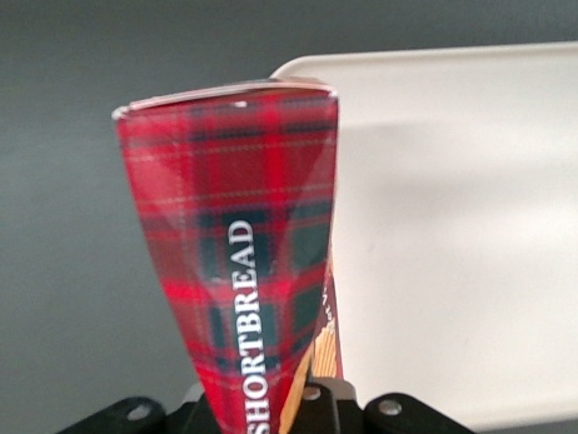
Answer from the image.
Relative to the camera, the surface at (498, 201) sits at a depth of 332 millimeters.
Judging by eye, the surface at (130, 169) is 92 millimeters from the camera.
Relative to the camera, the surface at (378, 203) sits at a depth of 327 millimeters.
In camera coordinates, the surface at (467, 308) has a depth of 341 millimeters.
From the lens, the surface at (125, 340) is about 332 millimeters away.
The range from the camera to the surface at (462, 325) is 343 millimeters.
